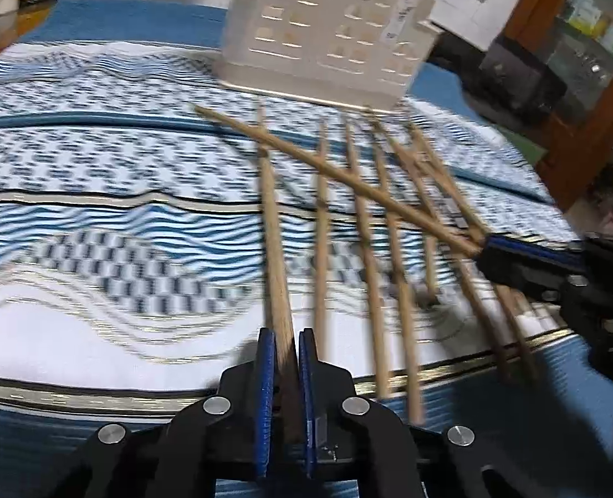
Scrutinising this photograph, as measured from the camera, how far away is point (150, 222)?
147 millimetres

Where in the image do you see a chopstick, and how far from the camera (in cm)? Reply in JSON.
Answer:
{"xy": [274, 238], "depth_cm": 16.5}

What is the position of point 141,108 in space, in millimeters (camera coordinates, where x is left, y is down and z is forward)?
(109, -95, 197)

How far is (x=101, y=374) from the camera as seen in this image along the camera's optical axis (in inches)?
3.93

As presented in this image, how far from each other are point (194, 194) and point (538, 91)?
119.6 centimetres

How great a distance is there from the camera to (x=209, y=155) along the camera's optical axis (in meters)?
0.192

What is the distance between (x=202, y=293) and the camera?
0.136m

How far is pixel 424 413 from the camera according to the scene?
0.448 feet

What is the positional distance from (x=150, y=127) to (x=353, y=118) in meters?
0.177

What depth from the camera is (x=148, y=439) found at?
0.068 metres

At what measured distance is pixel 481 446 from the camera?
62mm

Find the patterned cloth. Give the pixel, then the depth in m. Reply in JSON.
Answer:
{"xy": [61, 204], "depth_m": 0.134}

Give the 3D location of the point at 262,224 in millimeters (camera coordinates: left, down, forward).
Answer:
(22, -12, 172)

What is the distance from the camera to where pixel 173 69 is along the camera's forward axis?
0.250 metres

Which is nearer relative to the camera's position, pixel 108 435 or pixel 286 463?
pixel 108 435

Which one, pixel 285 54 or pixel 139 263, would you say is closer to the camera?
pixel 139 263

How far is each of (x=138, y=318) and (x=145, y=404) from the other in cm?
3.4

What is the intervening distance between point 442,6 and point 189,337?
1435 millimetres

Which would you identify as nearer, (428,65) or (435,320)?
(435,320)
